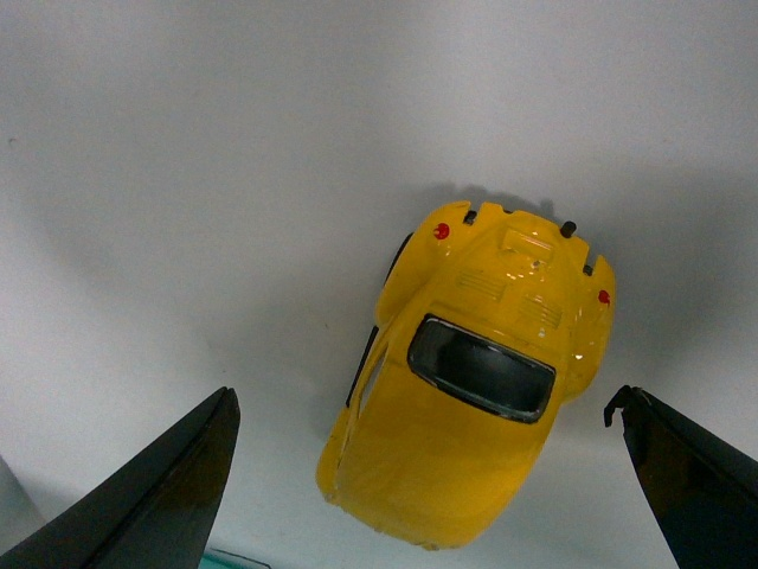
**Is the yellow beetle toy at a distance of less than 40 mm from the tips of the gripper fingers?
A) No B) Yes**
B

